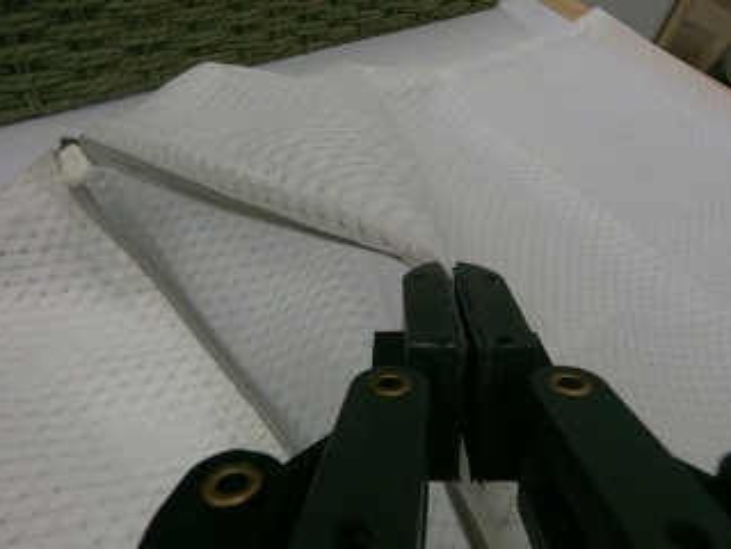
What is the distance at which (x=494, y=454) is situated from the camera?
0.258ft

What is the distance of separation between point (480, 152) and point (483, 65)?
3.92 inches

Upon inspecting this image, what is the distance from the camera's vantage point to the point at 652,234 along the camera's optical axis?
0.828 ft

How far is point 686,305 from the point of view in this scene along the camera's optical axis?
225mm

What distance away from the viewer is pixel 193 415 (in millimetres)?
176

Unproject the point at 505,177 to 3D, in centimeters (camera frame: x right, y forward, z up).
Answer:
(7.8, 27.0, 5.4)

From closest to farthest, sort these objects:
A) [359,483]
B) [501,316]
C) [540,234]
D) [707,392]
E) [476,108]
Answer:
[359,483] → [501,316] → [707,392] → [540,234] → [476,108]

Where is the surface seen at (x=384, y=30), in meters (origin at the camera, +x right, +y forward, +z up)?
(0.014, 0.351, 0.173)

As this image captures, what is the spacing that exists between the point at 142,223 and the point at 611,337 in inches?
8.04

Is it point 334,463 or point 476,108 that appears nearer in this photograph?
point 334,463

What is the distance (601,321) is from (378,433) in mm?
185

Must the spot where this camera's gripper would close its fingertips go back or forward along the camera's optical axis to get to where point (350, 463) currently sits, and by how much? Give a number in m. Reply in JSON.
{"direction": "back", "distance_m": 0.054}

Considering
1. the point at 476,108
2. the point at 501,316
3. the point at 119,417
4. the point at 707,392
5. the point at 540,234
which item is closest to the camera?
the point at 501,316

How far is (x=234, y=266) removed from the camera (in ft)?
0.68

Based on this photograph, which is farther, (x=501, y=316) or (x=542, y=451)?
(x=501, y=316)

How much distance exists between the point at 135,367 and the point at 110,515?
1.96 inches

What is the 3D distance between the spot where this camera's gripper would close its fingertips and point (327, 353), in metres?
0.09

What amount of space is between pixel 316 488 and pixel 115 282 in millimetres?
178

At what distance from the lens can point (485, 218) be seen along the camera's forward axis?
0.25m

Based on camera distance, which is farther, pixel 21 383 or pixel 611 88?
pixel 611 88

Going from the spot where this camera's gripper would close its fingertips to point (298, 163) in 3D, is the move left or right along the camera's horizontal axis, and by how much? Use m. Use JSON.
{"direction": "left", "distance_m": 0.041}

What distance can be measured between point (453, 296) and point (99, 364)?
0.14m

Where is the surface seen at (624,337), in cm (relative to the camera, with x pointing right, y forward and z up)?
(11.5, 21.1, -2.8)

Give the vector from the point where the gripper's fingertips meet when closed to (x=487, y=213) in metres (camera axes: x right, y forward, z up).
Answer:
(0.045, 0.140, 0.037)

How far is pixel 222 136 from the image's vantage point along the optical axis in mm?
188

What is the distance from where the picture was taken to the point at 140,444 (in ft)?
0.55

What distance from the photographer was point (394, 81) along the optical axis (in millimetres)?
318
